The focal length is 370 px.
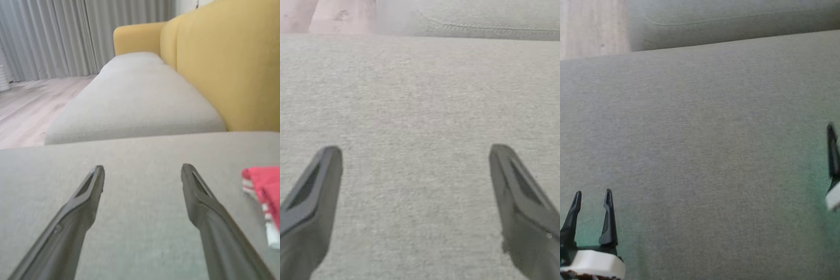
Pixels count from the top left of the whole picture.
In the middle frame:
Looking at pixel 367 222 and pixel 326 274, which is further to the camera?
pixel 367 222

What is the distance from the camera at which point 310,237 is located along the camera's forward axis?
3.13 inches

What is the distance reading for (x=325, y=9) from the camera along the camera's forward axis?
1522 millimetres

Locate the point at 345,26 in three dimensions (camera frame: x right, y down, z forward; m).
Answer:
(-0.280, -0.430, 1.387)

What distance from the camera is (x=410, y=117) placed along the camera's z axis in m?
0.246

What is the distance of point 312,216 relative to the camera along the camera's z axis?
3.15 inches

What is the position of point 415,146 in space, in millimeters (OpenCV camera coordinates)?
(-3, 4, 222)

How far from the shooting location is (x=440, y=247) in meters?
0.170

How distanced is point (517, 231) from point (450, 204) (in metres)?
0.106

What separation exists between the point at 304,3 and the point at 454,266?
5.321ft

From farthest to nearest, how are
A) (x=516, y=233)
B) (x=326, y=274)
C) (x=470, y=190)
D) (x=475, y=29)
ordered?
(x=475, y=29)
(x=470, y=190)
(x=326, y=274)
(x=516, y=233)

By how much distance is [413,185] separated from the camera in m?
0.198

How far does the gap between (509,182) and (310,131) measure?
16.2 cm

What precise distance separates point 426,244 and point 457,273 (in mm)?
19

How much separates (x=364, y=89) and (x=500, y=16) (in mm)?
379

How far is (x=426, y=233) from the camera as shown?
0.575 feet

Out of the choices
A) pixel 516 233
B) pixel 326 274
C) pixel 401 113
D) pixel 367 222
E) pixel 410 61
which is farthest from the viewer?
pixel 410 61

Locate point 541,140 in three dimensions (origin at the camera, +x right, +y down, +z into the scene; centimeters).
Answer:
(7.6, 0.0, 23.5)

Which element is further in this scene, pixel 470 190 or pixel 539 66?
pixel 539 66

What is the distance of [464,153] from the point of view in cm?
22.0

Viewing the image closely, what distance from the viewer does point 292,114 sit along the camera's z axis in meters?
0.239

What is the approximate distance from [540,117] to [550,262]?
194mm
